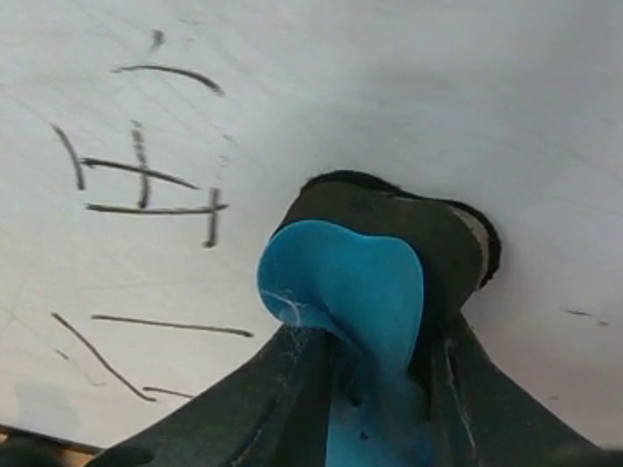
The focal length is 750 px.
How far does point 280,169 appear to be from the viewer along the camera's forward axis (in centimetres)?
13.9

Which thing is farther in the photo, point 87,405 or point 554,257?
point 87,405

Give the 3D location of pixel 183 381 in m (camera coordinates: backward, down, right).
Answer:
(-0.205, 0.039, -0.033)

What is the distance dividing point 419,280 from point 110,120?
0.219 feet

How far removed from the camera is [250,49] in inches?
4.80

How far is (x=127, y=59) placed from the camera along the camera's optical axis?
5.15 inches

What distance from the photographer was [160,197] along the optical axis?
0.154 metres

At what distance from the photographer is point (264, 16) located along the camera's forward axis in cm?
11.7

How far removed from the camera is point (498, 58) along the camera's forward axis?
10.9 cm

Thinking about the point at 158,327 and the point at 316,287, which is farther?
the point at 158,327

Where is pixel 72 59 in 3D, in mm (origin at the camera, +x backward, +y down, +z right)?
(-134, -30, -41)

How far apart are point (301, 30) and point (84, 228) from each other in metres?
0.076

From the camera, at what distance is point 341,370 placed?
0.413ft

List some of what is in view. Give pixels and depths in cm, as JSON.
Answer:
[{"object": "blue eraser", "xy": [353, 313], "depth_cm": 12.0}]

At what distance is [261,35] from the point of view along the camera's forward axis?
0.119 m

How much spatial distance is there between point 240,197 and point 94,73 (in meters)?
0.034

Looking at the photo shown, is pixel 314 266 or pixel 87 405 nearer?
pixel 314 266

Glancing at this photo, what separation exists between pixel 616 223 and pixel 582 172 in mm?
13
